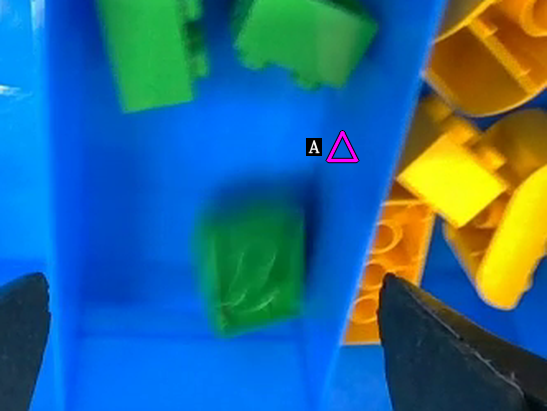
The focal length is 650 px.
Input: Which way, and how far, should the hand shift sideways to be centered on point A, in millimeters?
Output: 38 right
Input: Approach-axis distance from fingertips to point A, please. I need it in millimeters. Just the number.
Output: 59
